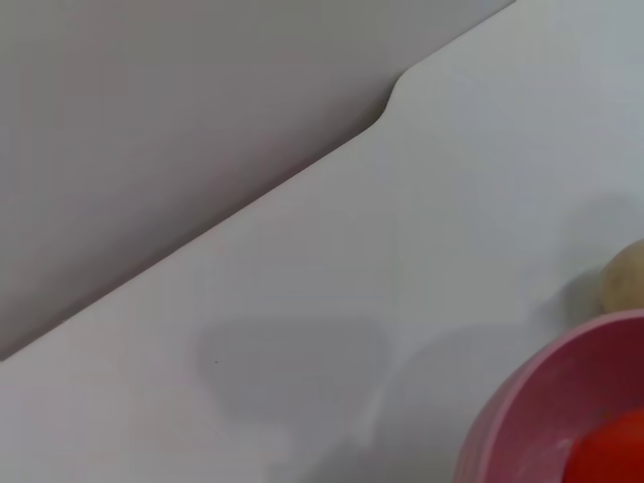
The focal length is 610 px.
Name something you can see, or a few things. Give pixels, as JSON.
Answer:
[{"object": "bowl", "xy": [533, 404]}, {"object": "orange", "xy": [616, 454]}]

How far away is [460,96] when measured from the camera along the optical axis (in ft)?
1.473

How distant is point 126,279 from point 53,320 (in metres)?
0.051

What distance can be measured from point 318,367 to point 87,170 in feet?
0.535

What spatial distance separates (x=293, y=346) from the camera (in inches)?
13.74

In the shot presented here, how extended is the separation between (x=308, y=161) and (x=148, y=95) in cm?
16.9

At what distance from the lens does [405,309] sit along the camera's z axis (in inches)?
14.07

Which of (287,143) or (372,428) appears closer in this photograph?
(372,428)

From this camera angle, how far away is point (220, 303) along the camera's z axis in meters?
0.366

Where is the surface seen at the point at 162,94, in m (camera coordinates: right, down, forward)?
(-0.079, -0.078, 0.321)

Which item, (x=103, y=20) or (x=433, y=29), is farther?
(x=433, y=29)

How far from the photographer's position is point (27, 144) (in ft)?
0.940

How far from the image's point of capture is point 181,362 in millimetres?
347

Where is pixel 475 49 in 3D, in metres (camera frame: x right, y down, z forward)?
(0.123, -0.149, 0.474)

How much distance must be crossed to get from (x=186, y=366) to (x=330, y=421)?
0.087 meters

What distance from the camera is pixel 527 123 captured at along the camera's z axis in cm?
43.1

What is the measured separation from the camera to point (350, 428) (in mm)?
323

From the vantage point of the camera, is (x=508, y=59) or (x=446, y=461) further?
(x=508, y=59)
